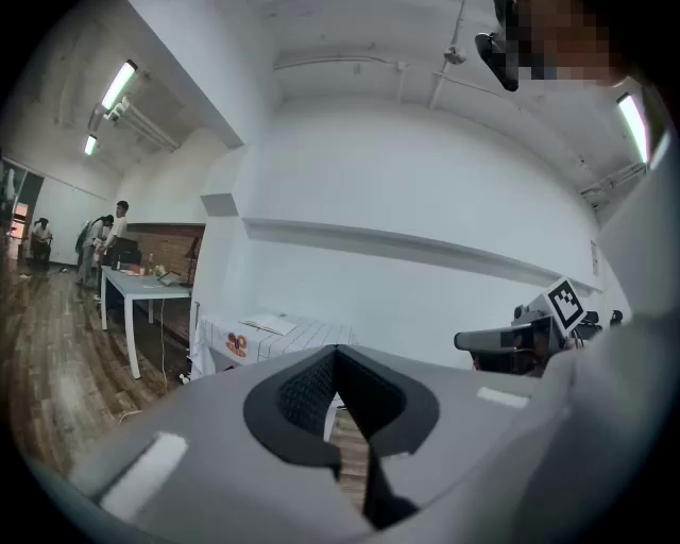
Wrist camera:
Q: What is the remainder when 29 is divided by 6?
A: The remainder is 5, because 6 multiplied by 4 equals 24.
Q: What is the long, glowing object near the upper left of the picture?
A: It is a ceiling light fixture.
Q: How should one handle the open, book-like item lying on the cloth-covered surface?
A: It should be lifted gently with support from beneath so that its pages are not creased or torn.
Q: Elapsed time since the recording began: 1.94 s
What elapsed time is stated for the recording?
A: 1.94 seconds
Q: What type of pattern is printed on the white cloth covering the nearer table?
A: Grid
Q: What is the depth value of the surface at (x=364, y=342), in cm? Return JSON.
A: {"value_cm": 115.1}
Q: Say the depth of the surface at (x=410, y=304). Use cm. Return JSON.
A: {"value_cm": 114.7}
